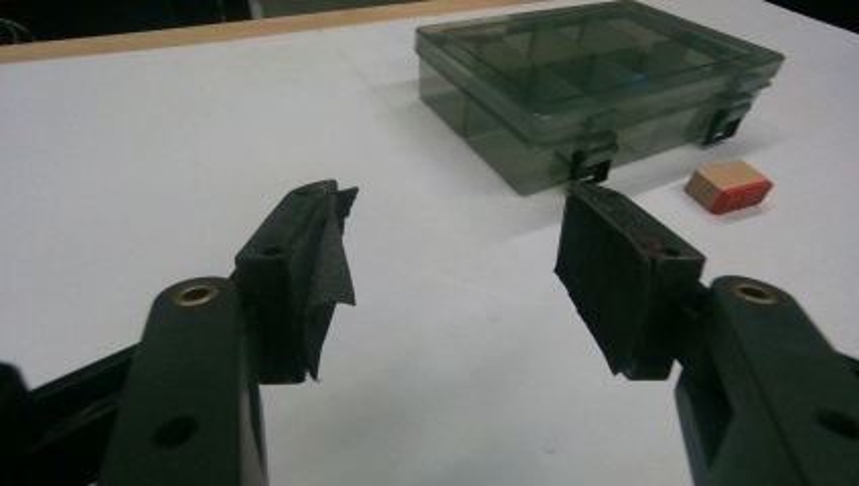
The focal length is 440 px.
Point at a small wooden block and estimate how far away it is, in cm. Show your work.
Position in the image: (728, 187)
Opposite edges: (693, 196), (765, 176)
Span in the image = √((765 - 693)² + (196 - 176)²) = 75 px
Real span ≈ 4.0 cm
Depth = focal length × real span / span in the image = 440 × 4.0 / 75 = 23.5 cm
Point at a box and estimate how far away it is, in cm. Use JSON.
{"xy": [669, 84], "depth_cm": 24.2}
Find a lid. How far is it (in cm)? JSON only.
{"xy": [560, 65], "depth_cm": 27.7}
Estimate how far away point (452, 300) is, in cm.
18.9
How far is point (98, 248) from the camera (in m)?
0.197
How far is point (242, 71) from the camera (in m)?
0.330
